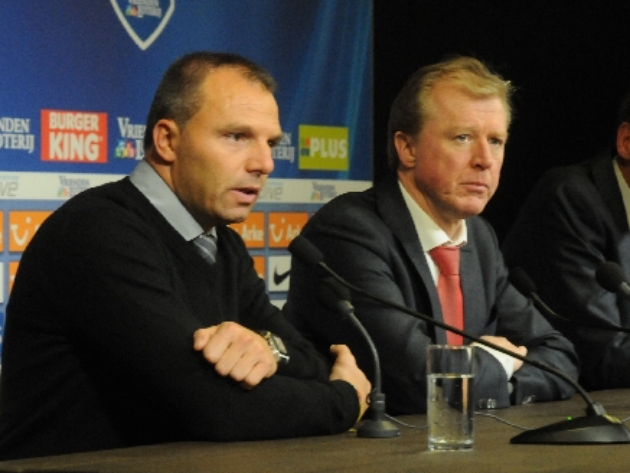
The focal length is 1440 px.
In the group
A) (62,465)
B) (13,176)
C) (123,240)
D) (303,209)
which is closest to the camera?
(62,465)

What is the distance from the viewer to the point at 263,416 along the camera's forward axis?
245cm

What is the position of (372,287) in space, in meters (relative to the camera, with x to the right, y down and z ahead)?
(0.13, 0.11, 3.19)

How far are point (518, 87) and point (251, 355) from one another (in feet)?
10.3

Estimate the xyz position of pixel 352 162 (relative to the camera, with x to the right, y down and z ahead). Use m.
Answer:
(0.14, -0.28, 5.38)

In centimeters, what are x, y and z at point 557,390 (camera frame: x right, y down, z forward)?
(55, 35, 327)

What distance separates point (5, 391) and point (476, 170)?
4.34 ft

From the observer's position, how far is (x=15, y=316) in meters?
2.67

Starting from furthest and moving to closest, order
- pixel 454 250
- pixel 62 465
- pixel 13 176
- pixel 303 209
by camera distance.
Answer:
pixel 303 209, pixel 13 176, pixel 454 250, pixel 62 465

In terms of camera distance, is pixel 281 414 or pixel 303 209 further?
pixel 303 209

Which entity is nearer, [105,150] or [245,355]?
[245,355]

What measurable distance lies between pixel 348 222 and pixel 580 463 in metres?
1.31

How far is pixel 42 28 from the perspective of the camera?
4236 millimetres

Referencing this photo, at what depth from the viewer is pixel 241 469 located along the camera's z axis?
2.06 m

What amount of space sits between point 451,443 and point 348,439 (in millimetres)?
257

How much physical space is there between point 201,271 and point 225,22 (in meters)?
2.18

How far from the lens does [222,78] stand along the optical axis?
292 centimetres

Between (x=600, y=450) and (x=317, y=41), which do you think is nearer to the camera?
(x=600, y=450)

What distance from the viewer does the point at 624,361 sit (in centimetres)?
368

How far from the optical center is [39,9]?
423 centimetres

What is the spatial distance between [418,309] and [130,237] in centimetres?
95

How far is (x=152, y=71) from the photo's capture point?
15.1 ft

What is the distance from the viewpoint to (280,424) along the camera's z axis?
2468 mm
